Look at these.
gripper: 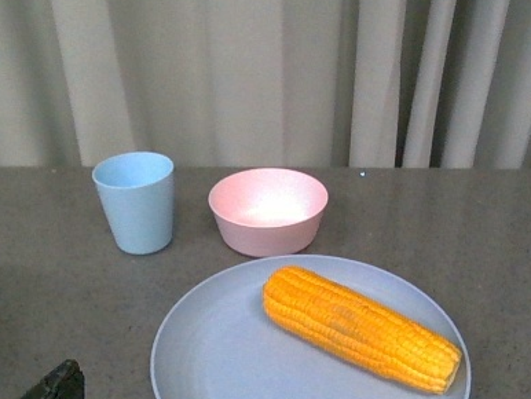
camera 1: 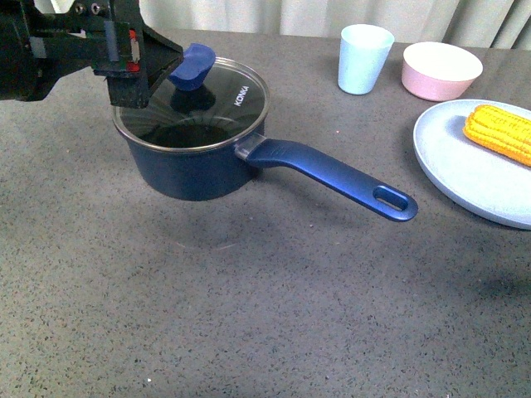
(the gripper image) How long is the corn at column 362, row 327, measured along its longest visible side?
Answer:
About 16 centimeters.
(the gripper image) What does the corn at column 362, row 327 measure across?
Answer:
About 5 centimeters.
